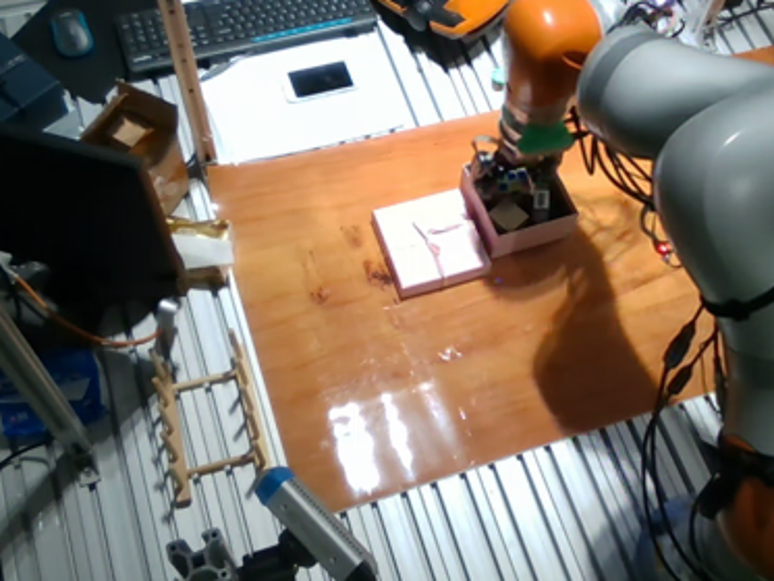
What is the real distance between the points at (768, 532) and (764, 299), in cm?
24.5
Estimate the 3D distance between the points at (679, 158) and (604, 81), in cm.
19.3
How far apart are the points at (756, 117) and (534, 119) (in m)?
0.47
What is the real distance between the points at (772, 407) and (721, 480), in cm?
10.5
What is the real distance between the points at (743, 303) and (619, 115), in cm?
24.7
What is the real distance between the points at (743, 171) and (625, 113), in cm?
19.7
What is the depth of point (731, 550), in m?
0.98
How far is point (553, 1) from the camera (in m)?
1.13
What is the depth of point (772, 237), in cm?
85.6
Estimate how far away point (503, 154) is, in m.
1.42
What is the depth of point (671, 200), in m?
0.86
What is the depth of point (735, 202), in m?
0.83
